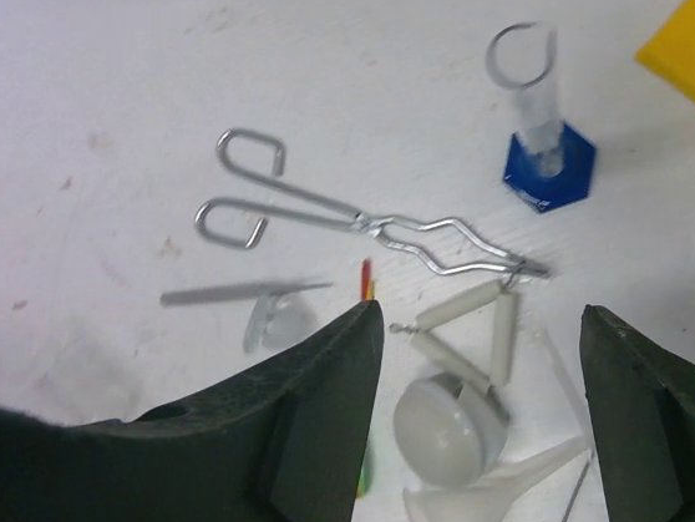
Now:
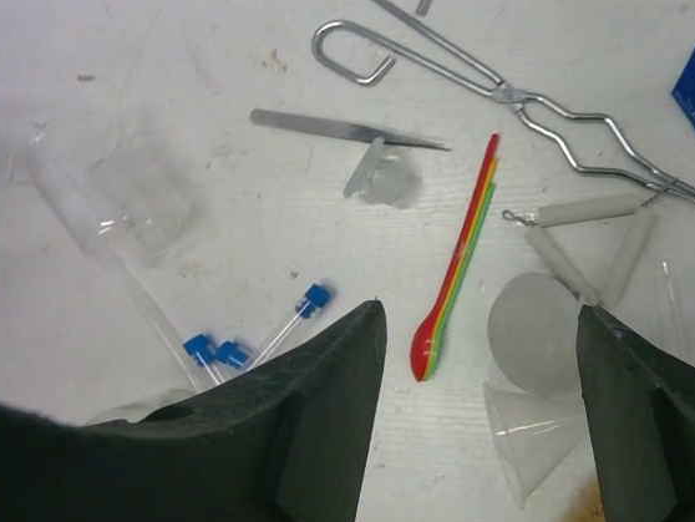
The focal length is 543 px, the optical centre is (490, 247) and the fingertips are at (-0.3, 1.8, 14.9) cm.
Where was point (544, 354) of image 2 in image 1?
[439, 452]
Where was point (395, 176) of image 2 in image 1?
[290, 320]
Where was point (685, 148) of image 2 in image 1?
[528, 227]
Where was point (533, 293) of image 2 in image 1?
[420, 399]
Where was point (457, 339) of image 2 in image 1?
[377, 450]
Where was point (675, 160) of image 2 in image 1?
[522, 239]
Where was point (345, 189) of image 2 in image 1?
[243, 346]
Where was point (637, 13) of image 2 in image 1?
[455, 122]
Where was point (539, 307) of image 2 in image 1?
[423, 412]
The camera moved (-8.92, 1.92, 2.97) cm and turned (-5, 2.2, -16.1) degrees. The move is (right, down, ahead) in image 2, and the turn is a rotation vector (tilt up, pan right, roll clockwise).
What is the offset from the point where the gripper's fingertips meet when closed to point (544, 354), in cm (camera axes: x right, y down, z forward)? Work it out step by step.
In image 1: (439, 452)
Lens distortion: small
With the camera's turn undone = (439, 452) rotated by (5, -2.2, 16.1) degrees = (372, 377)
Shift in x = 372 − 544 = -172 px
Pixels from centre = 372 − 490 = -118 px
Depth = (focal length × move right − pixels from centre × move ahead) ÷ shift = (543 × (-8.92) − (-118) × 2.97) ÷ (-172) = (-4843.56 − (-350.46)) ÷ (-172) = -4493.1 ÷ (-172) = 26.1 cm
Right of the camera = (x − centre x) × depth ÷ focal length = (544 − 490) × 26.1 ÷ 543 = 2.6 cm
Down from the camera = (y − centre y) × depth ÷ focal length = (354 − 247) × 26.1 ÷ 543 = 5.1 cm
From the fingertips = (right, down, depth) − fingertips = (2.6, 5.1, 26.1) − (-0.3, 1.8, 14.9) = (2.9, 3.3, 11.2) cm
Would closing now pinch that exact spot? no
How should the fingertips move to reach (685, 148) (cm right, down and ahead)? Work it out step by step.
In image 1: (528, 227)
Lens distortion: small
With the camera's turn undone = (528, 227) rotated by (5, -2.2, 16.1) degrees = (518, 188)
Shift in x = 518 − 685 = -167 px
Pixels from centre = 518 − 490 = 28 px
Depth = (focal length × move right − pixels from centre × move ahead) ÷ shift = (543 × (-8.92) − 28 × 2.97) ÷ (-167) = (-4843.56 − 83.16) ÷ (-167) = -4926.72 ÷ (-167) = 29.5 cm
Right of the camera = (x − centre x) × depth ÷ focal length = (685 − 490) × 29.5 ÷ 543 = 10.6 cm
Down from the camera = (y − centre y) × depth ÷ focal length = (148 − 247) × 29.5 ÷ 543 = -5.4 cm
From the fingertips = (right, down, depth) − fingertips = (10.6, -5.4, 29.5) − (-0.3, 1.8, 14.9) = (10.9, -7.2, 14.6) cm
Would closing now pinch that exact spot? no
